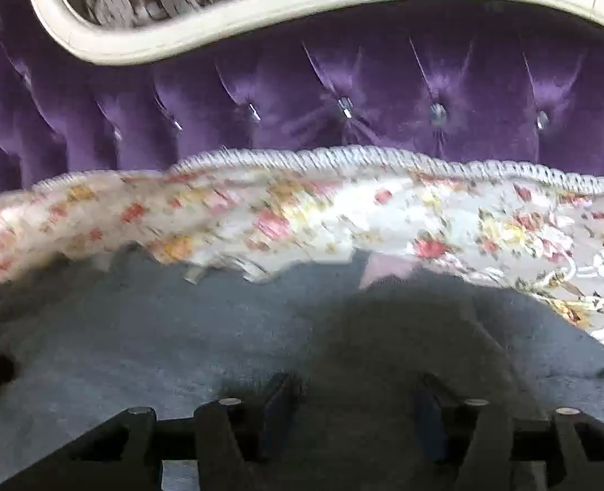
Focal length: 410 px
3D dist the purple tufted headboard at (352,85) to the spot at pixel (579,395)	304 mm
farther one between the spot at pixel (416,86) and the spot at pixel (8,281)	the spot at pixel (416,86)
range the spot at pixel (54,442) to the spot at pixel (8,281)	177 mm
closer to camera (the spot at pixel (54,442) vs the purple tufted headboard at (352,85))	the spot at pixel (54,442)
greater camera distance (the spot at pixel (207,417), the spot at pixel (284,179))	the spot at pixel (284,179)
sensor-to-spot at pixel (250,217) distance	280 mm
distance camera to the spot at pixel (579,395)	122 mm
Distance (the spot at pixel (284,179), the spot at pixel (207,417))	252 mm
